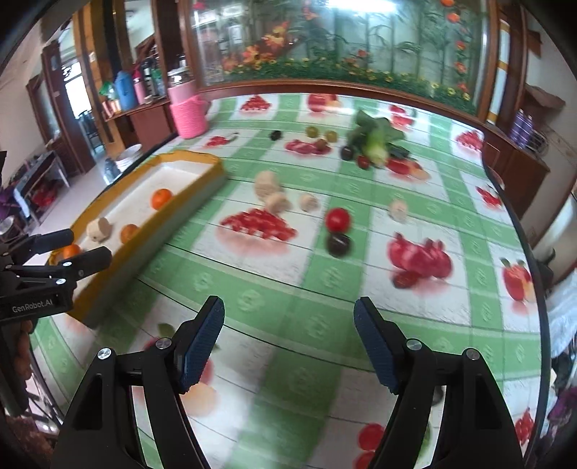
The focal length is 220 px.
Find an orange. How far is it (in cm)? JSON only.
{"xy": [161, 196], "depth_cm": 27.3}
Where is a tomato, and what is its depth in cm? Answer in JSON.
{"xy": [337, 219], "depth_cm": 22.8}
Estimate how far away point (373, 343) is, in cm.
8.3
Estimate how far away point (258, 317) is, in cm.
19.0
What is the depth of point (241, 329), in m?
0.183
